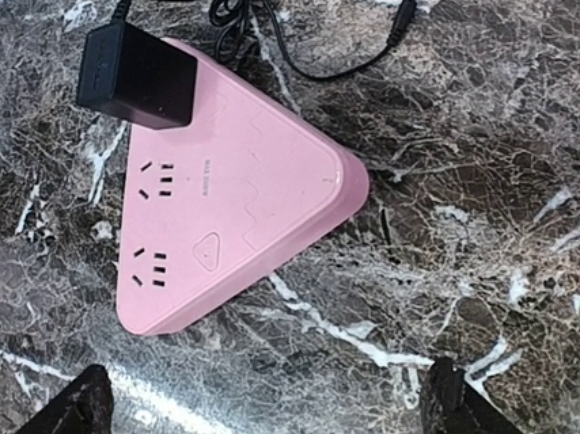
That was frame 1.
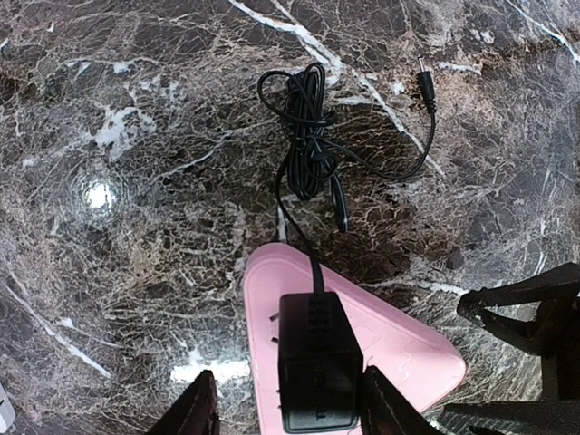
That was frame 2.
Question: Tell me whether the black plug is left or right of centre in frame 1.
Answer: left

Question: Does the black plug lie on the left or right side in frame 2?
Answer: right

